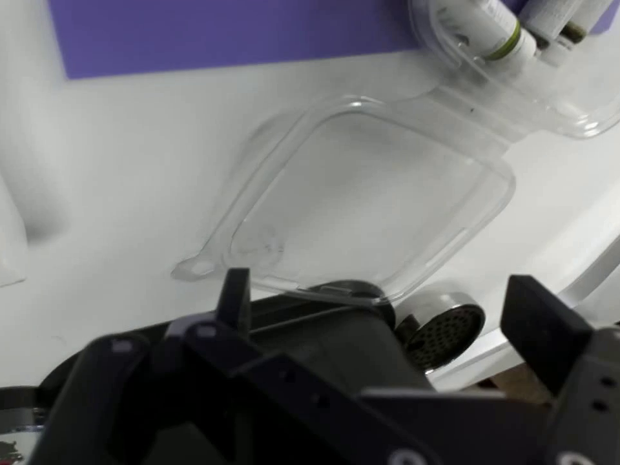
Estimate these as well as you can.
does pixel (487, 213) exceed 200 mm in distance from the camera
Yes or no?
Yes
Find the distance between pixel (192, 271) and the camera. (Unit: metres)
0.285 m
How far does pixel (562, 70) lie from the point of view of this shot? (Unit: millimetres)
319 mm
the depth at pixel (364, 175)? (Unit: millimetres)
300 mm
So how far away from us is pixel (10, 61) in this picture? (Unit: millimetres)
180 mm
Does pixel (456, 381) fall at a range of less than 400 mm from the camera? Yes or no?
No
